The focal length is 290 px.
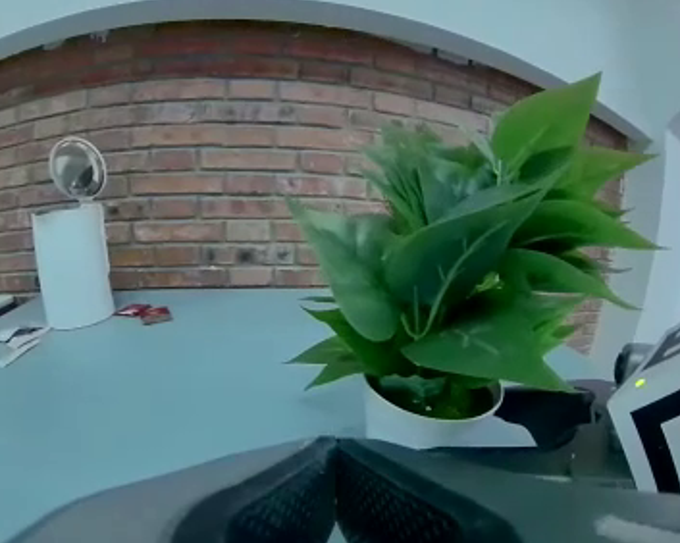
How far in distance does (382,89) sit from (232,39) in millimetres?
387

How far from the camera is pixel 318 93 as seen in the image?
65.7 cm

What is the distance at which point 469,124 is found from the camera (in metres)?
0.76

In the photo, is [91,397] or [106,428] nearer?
[106,428]

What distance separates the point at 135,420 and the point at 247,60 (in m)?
0.75

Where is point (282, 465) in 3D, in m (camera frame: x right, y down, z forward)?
(-0.018, 0.059, 0.077)

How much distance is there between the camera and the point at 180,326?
462 millimetres

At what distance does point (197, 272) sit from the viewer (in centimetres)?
67.5

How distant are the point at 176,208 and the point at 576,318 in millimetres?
1494

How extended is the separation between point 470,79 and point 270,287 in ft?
2.66

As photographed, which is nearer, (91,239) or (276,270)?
(91,239)

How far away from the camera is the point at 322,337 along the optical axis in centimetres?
45.4

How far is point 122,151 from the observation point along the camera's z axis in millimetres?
576

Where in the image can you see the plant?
[465,264]

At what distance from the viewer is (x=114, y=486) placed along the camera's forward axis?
15.7 centimetres

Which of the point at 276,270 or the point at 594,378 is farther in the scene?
the point at 276,270

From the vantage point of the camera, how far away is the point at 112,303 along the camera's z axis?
1.600 ft

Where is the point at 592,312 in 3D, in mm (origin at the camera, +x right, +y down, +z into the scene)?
(1127, 160, 1062)
